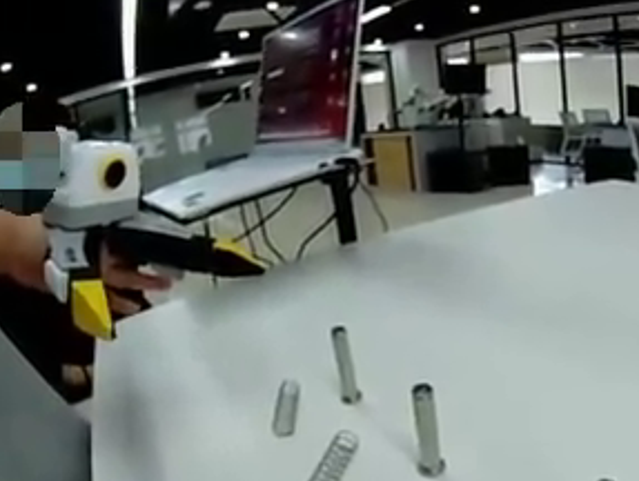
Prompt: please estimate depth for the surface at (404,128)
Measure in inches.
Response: 215.3 in

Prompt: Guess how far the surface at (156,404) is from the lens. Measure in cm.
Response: 39.1 cm

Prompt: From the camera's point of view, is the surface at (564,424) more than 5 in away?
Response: yep

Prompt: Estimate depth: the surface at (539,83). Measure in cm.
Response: 559.9 cm

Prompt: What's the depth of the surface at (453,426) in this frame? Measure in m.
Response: 0.282 m

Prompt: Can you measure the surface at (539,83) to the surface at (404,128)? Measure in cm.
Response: 202.0 cm

